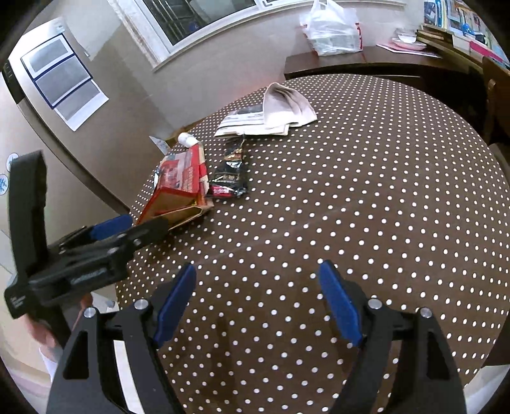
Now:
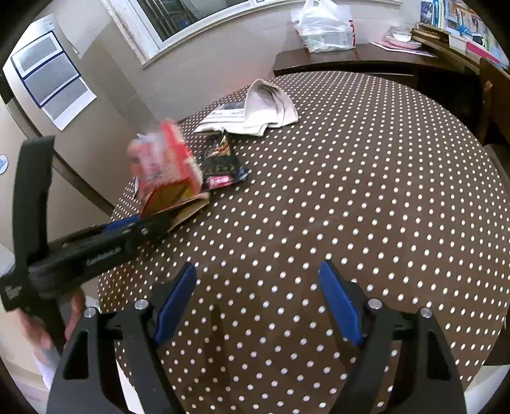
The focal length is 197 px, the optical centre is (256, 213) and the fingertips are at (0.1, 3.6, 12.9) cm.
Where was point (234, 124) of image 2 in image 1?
[255, 126]
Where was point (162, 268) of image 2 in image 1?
[168, 271]
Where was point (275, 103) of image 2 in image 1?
[290, 105]
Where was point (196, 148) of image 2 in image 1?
[216, 151]
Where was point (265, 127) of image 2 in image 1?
[288, 127]
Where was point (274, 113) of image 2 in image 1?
[292, 114]
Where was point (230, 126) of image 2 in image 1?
[251, 128]
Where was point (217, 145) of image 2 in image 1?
[236, 148]
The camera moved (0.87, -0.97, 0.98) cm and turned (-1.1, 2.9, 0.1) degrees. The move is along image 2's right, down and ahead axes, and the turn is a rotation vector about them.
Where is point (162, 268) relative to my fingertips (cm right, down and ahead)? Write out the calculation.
Match in image 1: (168, 271)
Lens distortion: too large to triangulate
Depth ≈ 17.6 cm
Right of the camera ≈ -9.4 cm
Down from the camera ≈ 5.6 cm
From the fingertips = (right, down, depth) − fingertips = (-9.4, 5.6, 17.6) − (0.1, 3.6, 12.9) = (-9.5, 2.0, 4.7) cm
If I closed now, would that point be between the fingertips? no
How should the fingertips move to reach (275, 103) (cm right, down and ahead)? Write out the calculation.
Match in image 1: (290, 105)
Lens distortion: too large to triangulate
Depth ≈ 23.8 cm
Right of the camera ≈ 2.7 cm
Down from the camera ≈ -15.2 cm
From the fingertips = (right, down, depth) − fingertips = (2.7, -15.2, 23.8) − (0.1, 3.6, 12.9) = (2.6, -18.8, 10.9) cm
If I closed now, would that point be between the fingertips? no
